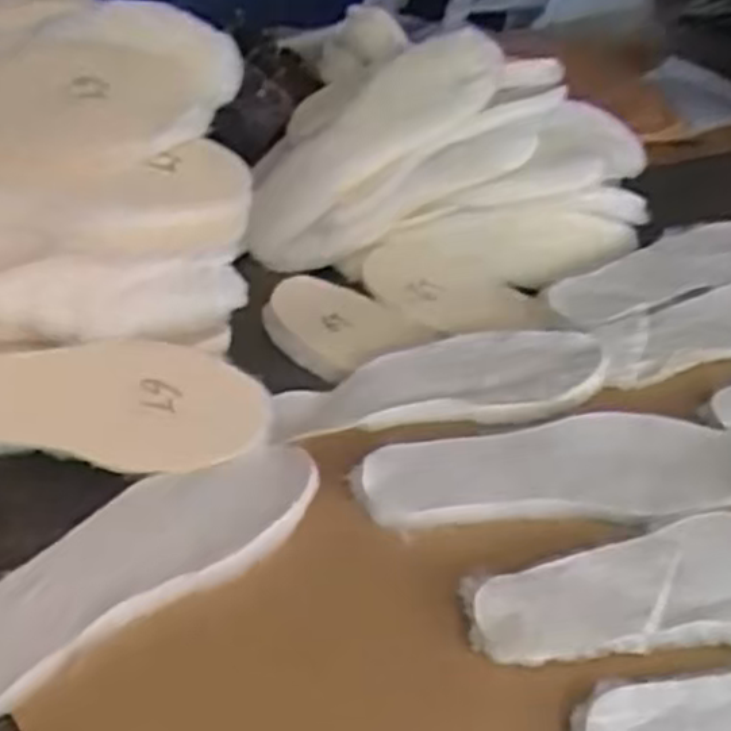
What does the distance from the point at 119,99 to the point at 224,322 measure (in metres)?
0.186

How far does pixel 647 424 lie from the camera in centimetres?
72.7

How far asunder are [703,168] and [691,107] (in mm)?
196

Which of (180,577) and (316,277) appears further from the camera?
(316,277)

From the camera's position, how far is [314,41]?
1095 millimetres

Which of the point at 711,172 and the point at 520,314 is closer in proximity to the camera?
the point at 520,314

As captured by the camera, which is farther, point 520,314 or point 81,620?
point 520,314

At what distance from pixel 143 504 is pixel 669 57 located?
108.5cm

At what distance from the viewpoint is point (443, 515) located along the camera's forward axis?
66.3 cm

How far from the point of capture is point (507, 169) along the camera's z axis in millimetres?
922

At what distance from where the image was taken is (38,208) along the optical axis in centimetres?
70.1

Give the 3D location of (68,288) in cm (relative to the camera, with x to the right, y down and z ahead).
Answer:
(-22.1, -5.7, 72.6)

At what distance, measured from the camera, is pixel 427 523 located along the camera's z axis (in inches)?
25.97

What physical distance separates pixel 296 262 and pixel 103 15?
0.278 meters

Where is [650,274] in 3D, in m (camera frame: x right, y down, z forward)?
(0.252, -0.080, 0.883)

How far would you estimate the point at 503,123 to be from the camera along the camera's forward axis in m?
0.921

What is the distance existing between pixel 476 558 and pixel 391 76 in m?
0.481

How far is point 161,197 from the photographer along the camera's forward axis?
0.713m

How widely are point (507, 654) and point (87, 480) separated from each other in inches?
12.29

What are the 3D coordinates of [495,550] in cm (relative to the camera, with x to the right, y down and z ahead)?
(8.3, 11.9, 63.9)

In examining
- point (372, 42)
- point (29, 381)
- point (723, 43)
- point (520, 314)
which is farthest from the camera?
point (723, 43)

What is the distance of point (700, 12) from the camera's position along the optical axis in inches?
54.86

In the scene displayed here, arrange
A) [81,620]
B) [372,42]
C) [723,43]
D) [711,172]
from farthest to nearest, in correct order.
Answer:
[723,43]
[711,172]
[372,42]
[81,620]
